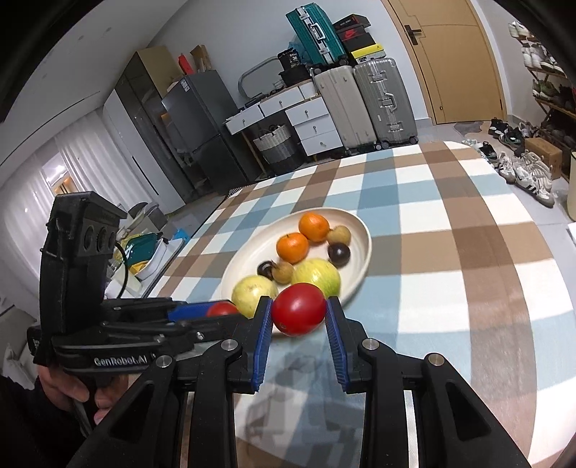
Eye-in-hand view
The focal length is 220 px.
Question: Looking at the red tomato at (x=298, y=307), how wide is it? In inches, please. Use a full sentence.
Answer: The red tomato at (x=298, y=307) is roughly 1.2 in across.

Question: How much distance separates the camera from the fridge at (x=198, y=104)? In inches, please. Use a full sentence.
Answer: In camera coordinates, the fridge at (x=198, y=104) has a depth of 66.5 in.

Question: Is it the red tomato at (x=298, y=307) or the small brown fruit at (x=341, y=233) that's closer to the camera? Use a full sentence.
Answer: Comparing the red tomato at (x=298, y=307) and the small brown fruit at (x=341, y=233), the smaller distance from the camera belongs to the red tomato.

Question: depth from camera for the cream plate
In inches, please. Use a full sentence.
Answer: Measured from the camera, the cream plate is 13.1 in away.

